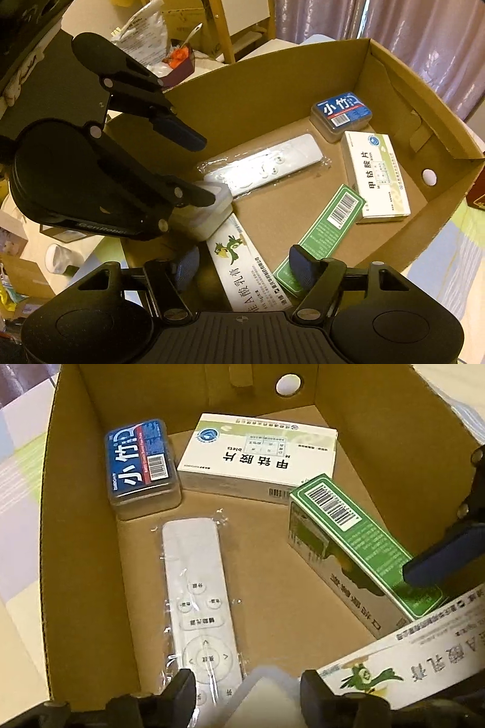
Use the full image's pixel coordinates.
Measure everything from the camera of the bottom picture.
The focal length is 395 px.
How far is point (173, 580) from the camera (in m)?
0.256
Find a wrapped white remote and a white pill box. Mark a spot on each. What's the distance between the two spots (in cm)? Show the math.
Wrapped white remote: pixel (201, 615), depth ≈ 24.8 cm
White pill box: pixel (256, 457), depth ≈ 29.5 cm
Offset across the image ≈ 12.4 cm
Depth offset = 29.5 − 24.8 = 4.7 cm
Distance = √(offset across the image² + depth offset²) = √(12.4² + 4.7²) = 13.3 cm
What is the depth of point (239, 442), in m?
0.303
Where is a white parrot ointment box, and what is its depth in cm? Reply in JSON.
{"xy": [422, 657], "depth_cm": 18.3}
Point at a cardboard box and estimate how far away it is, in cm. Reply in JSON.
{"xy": [84, 457], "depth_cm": 23.9}
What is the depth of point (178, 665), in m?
0.236
